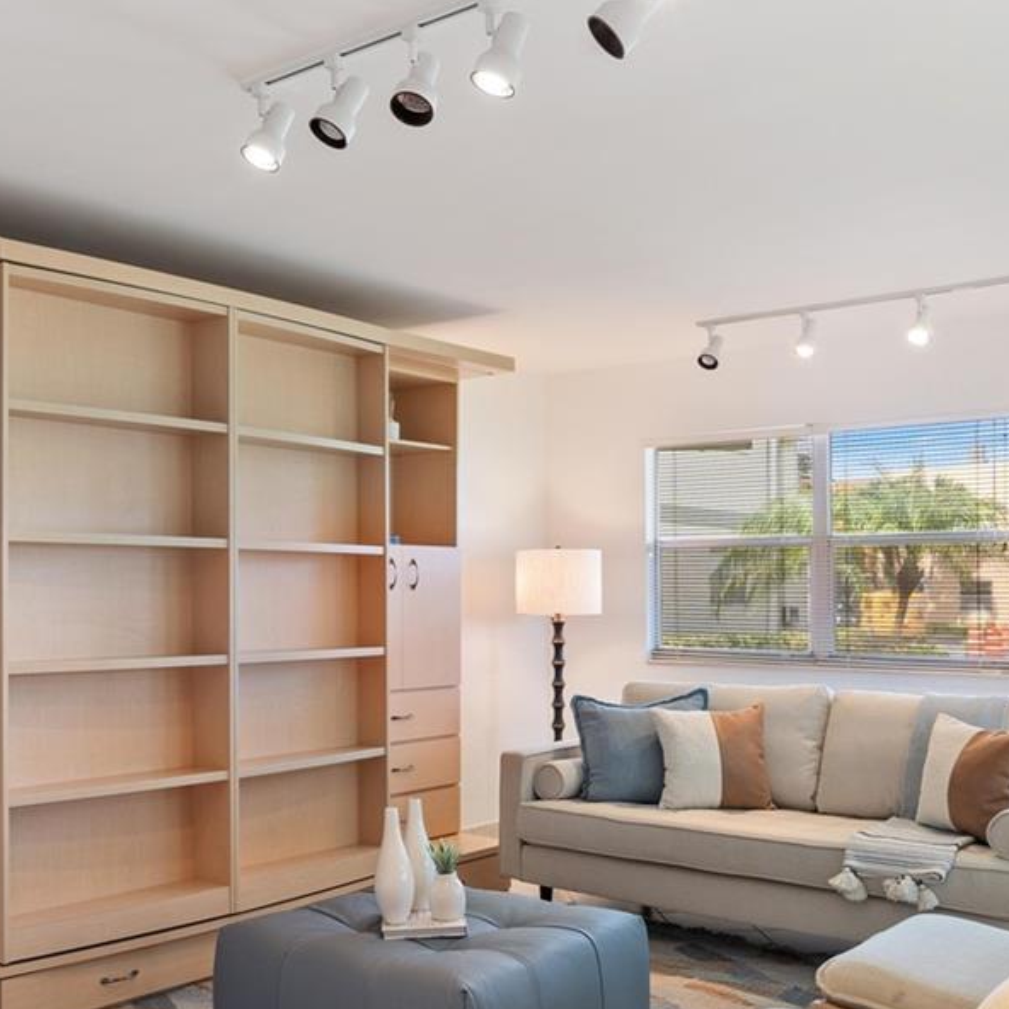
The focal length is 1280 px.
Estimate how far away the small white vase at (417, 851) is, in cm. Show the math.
Edge pixels: (415, 797), (424, 921)
Actual span: about 32.5 cm
Apparent span = sqrt((424 - 415)^2 + (921 - 797)^2) = 124 px
Distance from the camera = focal length * actual span / apparent span = 1280 * 32.5 / 124 = 335.5 cm
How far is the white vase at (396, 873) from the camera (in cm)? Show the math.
Edge pixels: (394, 806), (394, 926)
Actual span: about 30.7 cm
Apparent span = 926 - 806 = 120 px
Distance from the camera = focal length * actual span / apparent span = 1280 * 30.7 / 120 = 327.5 cm
